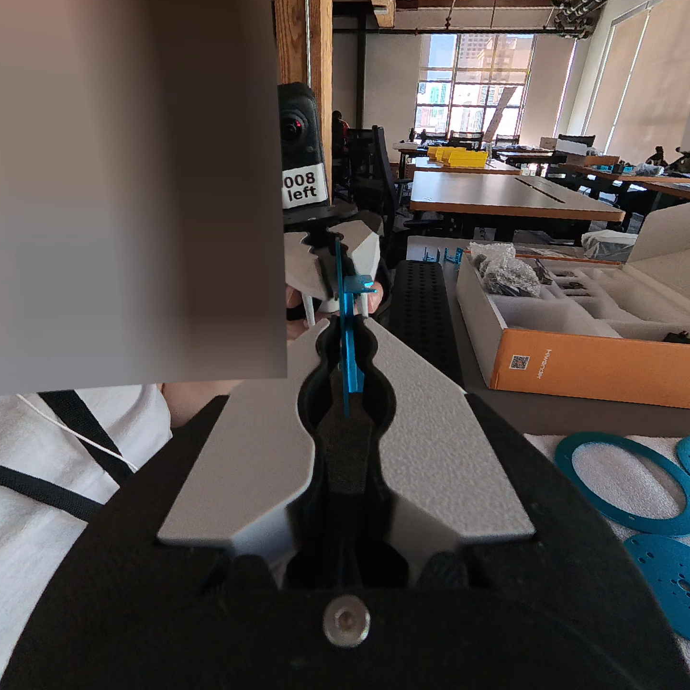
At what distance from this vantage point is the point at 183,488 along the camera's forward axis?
0.07 metres

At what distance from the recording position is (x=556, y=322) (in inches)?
22.24

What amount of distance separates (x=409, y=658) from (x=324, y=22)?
2.91m

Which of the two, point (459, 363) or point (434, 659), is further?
point (459, 363)

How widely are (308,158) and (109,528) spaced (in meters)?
0.28

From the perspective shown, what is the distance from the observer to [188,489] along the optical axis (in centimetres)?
7.2

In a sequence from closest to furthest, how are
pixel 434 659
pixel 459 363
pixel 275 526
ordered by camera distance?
pixel 434 659 → pixel 275 526 → pixel 459 363

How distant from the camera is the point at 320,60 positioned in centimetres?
228.7

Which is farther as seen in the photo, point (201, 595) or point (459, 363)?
point (459, 363)

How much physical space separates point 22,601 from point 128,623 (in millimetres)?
210

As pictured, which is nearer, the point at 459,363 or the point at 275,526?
the point at 275,526

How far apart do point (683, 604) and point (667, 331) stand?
0.36m

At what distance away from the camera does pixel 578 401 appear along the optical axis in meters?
0.46

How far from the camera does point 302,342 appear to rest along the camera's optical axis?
0.383 feet

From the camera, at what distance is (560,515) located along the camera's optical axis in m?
0.07

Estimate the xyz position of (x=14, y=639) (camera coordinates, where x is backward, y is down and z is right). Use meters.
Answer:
(-0.186, 0.141, -0.157)

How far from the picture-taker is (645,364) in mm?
430

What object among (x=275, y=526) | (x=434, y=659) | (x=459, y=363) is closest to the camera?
(x=434, y=659)

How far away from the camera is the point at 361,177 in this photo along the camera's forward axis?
350.0 cm

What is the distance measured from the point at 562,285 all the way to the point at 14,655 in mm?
732

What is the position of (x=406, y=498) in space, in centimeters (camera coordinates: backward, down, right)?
(-6.9, 2.8, 1.1)

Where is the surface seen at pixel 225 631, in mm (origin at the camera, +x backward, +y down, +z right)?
(-49, 37, -15)

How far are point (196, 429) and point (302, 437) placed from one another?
0.079 ft
